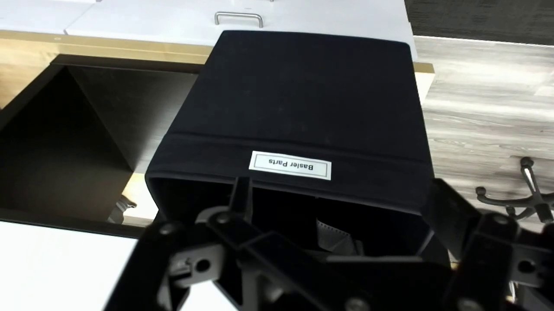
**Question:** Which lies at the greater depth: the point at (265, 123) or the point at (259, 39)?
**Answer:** The point at (259, 39).

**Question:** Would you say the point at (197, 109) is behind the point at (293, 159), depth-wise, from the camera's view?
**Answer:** Yes.

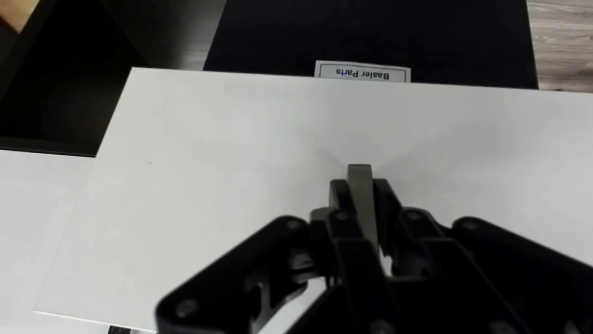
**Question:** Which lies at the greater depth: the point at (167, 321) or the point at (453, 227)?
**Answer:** The point at (453, 227).

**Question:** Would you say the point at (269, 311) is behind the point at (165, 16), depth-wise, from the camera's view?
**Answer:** No.

